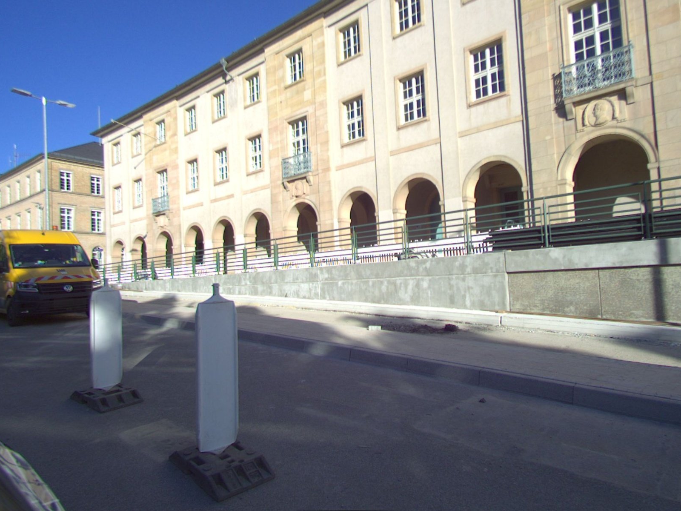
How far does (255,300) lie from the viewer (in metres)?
16.1

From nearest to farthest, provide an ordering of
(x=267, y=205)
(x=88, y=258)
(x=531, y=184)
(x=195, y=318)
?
(x=195, y=318)
(x=88, y=258)
(x=531, y=184)
(x=267, y=205)

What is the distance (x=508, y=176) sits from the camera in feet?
59.5

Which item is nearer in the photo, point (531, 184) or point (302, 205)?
point (531, 184)

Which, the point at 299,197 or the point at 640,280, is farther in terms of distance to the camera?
the point at 299,197

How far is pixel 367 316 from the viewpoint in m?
12.3

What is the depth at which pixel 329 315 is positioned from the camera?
1259cm

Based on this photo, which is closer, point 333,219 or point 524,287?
point 524,287

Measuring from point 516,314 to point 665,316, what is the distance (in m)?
2.83

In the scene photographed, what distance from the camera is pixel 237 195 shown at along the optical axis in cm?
2609

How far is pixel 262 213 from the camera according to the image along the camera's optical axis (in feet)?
80.7

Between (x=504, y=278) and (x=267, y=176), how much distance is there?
666 inches

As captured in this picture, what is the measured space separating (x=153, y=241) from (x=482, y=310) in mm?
27797

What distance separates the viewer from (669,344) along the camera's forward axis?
752cm

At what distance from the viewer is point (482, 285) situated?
10.8 m

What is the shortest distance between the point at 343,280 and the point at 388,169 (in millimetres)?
6985

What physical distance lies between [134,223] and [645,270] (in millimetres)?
34241

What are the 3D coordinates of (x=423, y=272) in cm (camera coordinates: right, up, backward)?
(236, -47, -1198)

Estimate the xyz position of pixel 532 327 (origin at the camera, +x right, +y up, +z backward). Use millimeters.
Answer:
(4293, -1568, -9388)

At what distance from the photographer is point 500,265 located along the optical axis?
10.5 meters

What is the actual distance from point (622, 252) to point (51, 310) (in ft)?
43.4

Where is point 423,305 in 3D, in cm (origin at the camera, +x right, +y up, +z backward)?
(235, -138, -1190)

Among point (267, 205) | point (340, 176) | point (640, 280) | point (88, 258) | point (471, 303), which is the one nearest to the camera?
point (640, 280)
